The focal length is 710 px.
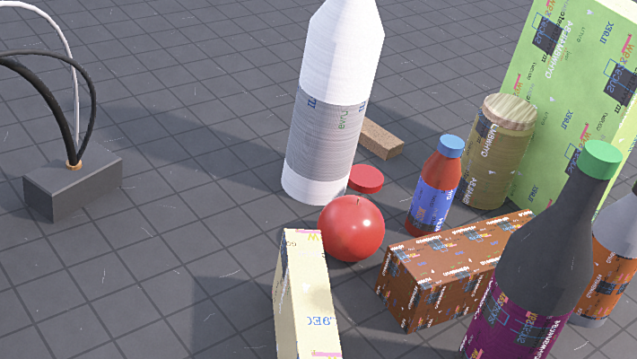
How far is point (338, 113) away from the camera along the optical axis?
835 mm

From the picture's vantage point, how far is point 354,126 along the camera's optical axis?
0.861m

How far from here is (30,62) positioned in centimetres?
107.1

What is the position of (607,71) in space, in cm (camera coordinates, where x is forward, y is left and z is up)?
(83.0, -33.8, 12.6)

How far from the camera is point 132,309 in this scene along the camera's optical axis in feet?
2.413

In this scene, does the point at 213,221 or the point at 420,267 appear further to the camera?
the point at 213,221

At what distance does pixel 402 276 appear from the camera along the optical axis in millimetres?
761

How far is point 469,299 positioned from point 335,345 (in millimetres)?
229

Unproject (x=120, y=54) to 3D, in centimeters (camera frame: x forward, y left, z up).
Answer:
(113.6, 32.0, 20.2)

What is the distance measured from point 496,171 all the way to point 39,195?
1.855 feet

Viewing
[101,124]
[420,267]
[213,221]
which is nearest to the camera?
[420,267]

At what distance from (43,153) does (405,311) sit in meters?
0.501

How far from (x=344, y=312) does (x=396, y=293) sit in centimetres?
6.1

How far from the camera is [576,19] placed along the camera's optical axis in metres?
0.852

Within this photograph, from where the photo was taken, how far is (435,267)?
2.494 ft

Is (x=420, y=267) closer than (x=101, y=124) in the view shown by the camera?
Yes

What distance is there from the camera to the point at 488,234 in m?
0.819

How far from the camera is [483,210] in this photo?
0.975 m

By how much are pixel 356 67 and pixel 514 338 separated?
13.37 inches

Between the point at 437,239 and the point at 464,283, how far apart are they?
60mm

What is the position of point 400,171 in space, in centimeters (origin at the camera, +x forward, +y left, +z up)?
(101.3, -11.7, 1.1)

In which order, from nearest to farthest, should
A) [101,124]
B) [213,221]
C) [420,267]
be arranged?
[420,267]
[213,221]
[101,124]
